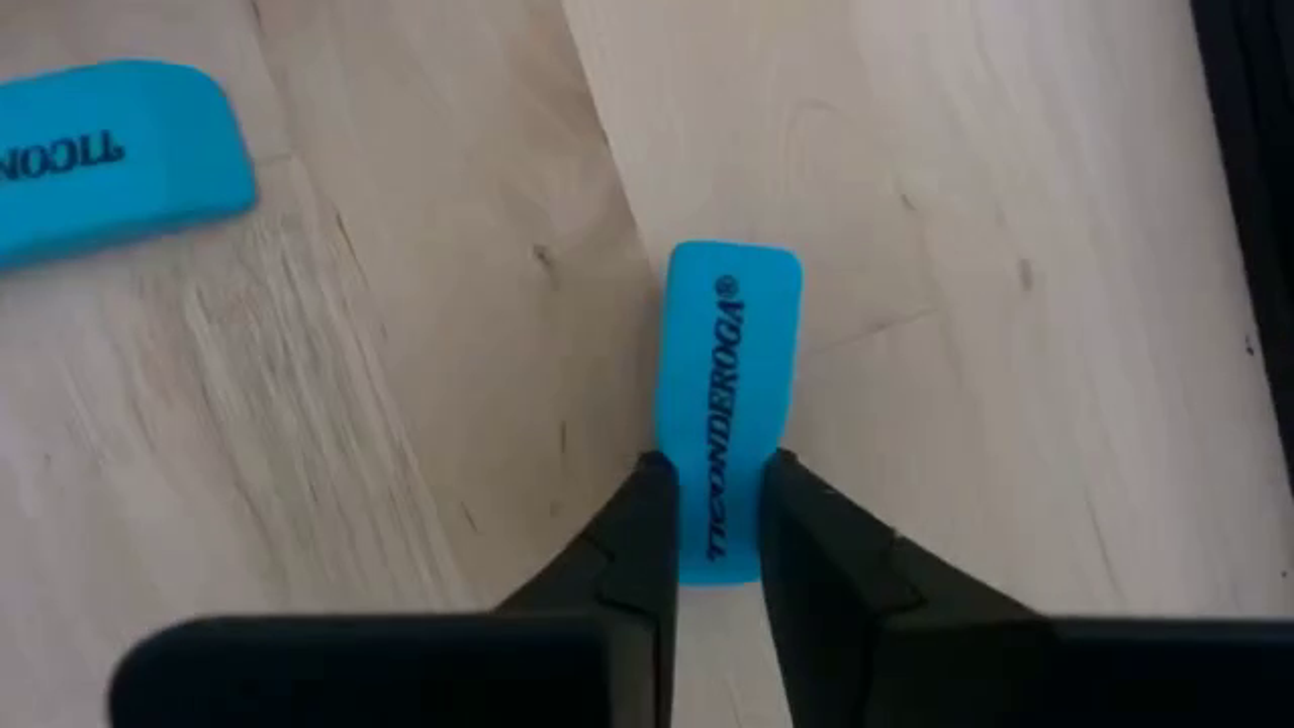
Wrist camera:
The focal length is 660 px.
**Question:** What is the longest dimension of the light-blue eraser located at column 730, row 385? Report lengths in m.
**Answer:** About 0.051 m

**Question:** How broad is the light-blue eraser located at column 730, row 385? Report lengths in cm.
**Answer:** About 1.9 cm

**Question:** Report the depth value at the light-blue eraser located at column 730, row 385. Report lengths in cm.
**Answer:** About 9.7 cm

